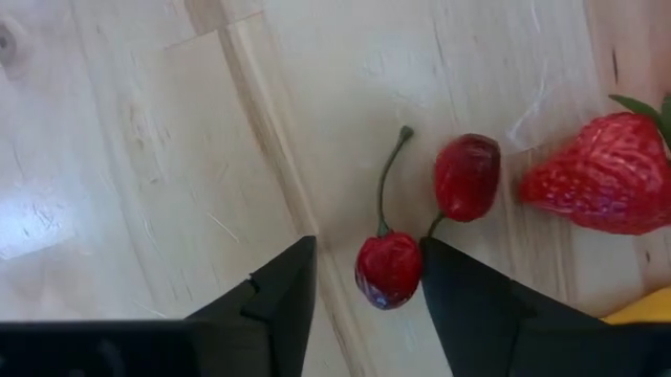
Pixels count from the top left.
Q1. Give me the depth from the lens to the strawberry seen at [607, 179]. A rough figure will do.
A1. ~8 cm.

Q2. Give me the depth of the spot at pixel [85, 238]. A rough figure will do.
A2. ~12 cm.

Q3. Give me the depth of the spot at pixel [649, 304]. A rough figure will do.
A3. ~10 cm.

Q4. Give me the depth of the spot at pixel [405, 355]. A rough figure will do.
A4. ~12 cm.

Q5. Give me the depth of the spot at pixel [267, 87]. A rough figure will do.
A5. ~11 cm.

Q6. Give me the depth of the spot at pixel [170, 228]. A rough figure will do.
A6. ~12 cm.

